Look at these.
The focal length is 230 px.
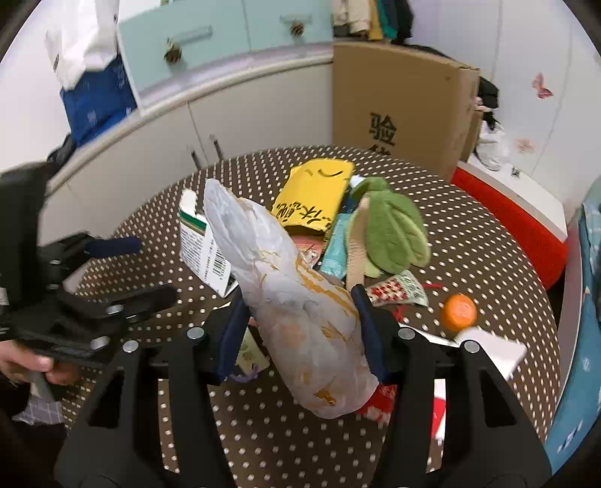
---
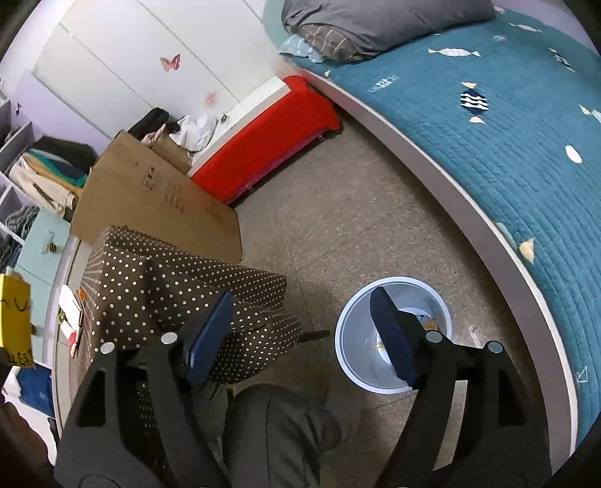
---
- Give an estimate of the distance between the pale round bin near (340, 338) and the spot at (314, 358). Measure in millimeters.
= 338
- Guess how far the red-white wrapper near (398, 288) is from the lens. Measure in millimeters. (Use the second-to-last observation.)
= 162
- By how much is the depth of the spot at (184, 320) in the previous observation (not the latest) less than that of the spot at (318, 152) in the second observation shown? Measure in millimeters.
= 1026
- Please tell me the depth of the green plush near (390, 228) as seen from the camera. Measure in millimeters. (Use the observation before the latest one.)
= 152
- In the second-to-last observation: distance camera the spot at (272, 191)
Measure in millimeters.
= 266
